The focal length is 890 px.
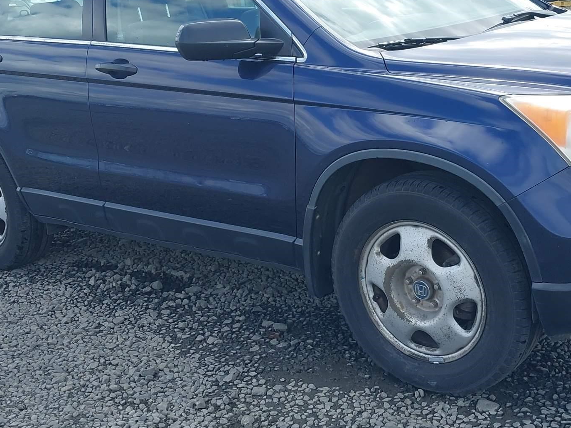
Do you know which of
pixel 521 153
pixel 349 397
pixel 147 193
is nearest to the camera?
pixel 521 153

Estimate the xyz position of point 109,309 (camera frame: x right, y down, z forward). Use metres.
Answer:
(-0.90, 0.49, 4.65)

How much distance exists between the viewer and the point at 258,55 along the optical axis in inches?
142

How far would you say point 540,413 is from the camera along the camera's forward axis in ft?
10.7

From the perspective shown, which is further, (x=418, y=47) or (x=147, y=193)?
(x=147, y=193)

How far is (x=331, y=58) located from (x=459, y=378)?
52.0 inches

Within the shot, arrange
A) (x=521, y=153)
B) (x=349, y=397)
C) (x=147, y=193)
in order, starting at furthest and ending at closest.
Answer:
(x=147, y=193) > (x=349, y=397) > (x=521, y=153)

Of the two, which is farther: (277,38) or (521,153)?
(277,38)

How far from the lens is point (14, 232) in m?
5.17

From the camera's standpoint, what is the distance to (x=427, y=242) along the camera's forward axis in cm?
327

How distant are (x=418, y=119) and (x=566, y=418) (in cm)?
120

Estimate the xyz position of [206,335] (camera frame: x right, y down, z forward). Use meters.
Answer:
(-0.37, 0.57, 4.21)

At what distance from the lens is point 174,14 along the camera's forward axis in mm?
4086

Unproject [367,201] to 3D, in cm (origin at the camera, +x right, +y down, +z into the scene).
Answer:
(31, -5, 338)

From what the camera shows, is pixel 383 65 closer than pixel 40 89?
Yes

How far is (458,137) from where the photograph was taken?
3.09 meters

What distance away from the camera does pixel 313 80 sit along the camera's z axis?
3479 millimetres

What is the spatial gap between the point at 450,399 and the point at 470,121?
108 centimetres

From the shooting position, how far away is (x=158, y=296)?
475 cm

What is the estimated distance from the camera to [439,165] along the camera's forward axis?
3135mm

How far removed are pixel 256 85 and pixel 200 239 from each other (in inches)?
32.8

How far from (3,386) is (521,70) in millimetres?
2552

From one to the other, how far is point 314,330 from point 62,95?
5.73ft
